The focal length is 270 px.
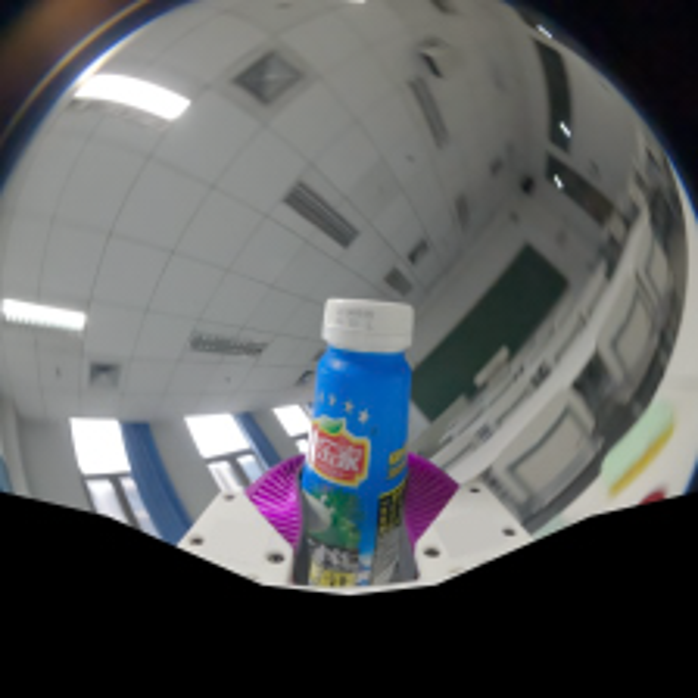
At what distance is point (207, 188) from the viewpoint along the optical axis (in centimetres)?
165.8

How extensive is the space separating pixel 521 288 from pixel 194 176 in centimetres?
683.6

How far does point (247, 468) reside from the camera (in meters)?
3.772

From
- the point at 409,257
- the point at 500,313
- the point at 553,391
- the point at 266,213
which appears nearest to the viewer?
the point at 553,391

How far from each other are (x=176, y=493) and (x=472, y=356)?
6.281 metres

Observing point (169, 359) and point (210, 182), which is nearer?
point (210, 182)

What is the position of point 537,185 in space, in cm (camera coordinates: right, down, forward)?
(564.5, -488.0, 549.2)

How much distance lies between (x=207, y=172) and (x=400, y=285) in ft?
13.705

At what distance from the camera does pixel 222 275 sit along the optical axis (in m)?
2.421

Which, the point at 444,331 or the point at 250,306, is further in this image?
the point at 444,331

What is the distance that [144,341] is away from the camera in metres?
2.192

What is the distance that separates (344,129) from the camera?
197.2 centimetres

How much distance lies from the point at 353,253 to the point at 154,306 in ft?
8.438

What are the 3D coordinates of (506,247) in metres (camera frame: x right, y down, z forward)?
(4.101, -2.621, 5.926)

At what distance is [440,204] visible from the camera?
3.975m

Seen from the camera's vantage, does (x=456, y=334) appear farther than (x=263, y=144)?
Yes

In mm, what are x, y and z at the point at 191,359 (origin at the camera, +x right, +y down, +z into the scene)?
(-1890, 143, 2879)

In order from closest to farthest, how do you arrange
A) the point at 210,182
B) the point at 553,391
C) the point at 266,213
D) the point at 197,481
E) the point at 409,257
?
the point at 553,391 → the point at 210,182 → the point at 266,213 → the point at 197,481 → the point at 409,257

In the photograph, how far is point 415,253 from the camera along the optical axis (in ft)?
15.230

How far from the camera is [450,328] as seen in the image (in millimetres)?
6262

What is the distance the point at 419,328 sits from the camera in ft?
21.680

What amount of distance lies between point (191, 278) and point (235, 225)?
63.8cm

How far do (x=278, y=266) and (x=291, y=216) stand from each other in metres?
0.602
